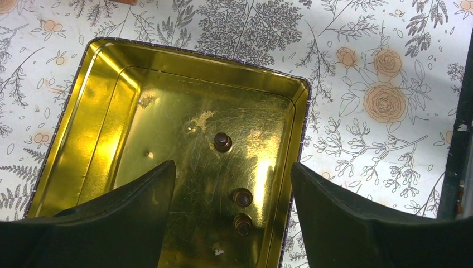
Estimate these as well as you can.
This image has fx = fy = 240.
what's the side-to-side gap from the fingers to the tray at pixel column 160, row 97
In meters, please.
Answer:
0.069 meters to the left to line up with the tray at pixel column 160, row 97.
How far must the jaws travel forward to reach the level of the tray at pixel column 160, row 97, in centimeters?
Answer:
8.8 centimeters forward.
